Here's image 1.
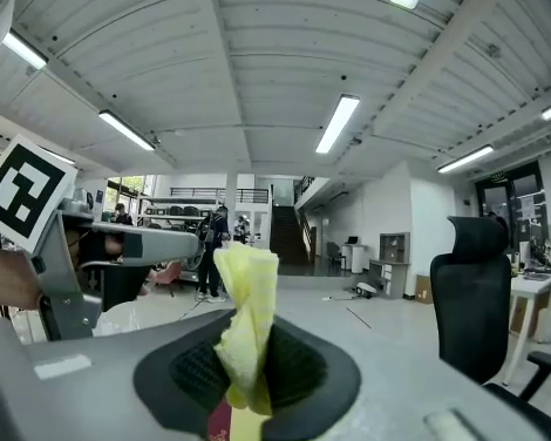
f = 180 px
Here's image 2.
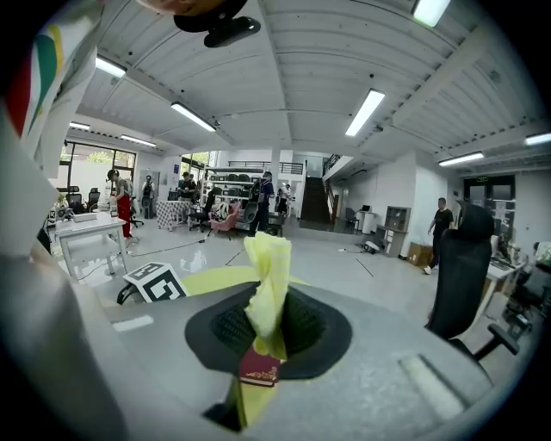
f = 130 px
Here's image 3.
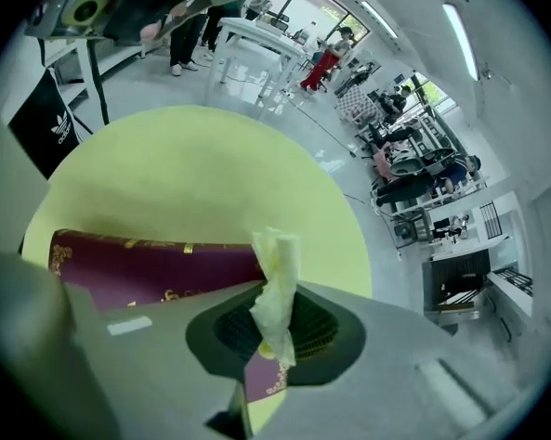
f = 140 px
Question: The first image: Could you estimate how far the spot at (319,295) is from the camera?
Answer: 3.23 m

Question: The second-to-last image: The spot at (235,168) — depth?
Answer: 3.39 m

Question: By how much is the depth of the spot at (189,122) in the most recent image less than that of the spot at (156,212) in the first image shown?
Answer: 3.09 m

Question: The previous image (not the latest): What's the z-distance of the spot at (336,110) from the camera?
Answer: 1.80 m

